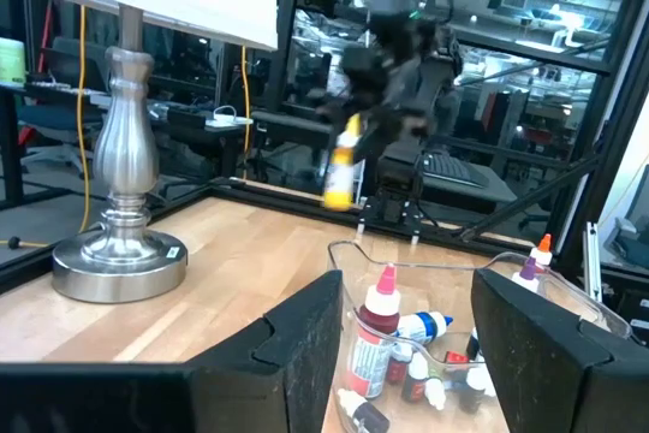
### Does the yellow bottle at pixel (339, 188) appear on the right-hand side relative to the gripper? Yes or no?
no

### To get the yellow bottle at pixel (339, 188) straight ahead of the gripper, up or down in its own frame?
The gripper should go down.

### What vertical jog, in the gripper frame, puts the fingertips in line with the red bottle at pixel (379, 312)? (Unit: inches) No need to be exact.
Move 5 inches down.

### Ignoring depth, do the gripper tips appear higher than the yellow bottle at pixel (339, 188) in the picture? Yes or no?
No.

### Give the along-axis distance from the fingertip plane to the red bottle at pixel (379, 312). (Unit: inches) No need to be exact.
7 inches or so.

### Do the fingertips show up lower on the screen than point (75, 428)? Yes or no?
No.

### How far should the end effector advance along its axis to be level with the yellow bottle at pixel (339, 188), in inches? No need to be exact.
Looks like 15 inches.

